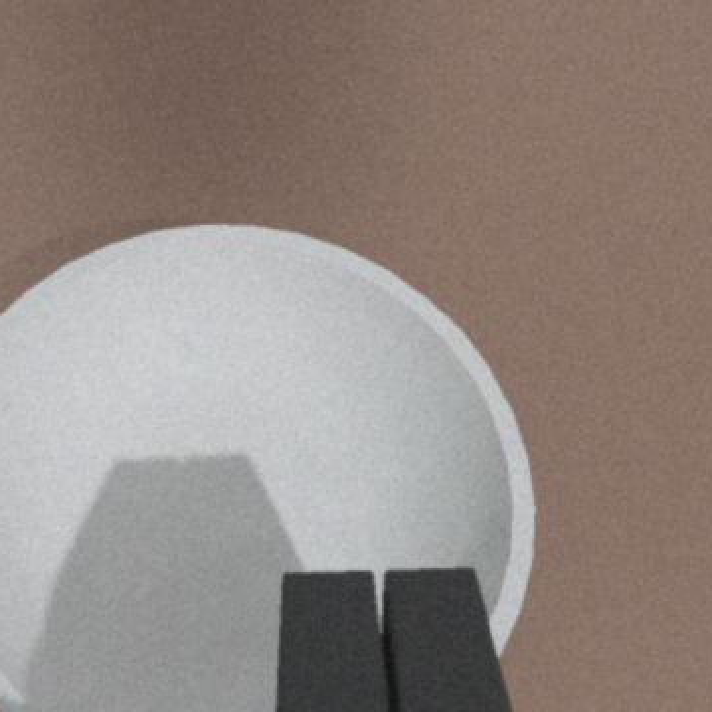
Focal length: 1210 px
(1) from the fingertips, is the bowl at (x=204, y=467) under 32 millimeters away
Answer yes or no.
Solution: no
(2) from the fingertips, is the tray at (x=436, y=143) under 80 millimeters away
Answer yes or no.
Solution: no
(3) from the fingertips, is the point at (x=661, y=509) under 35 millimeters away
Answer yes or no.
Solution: no
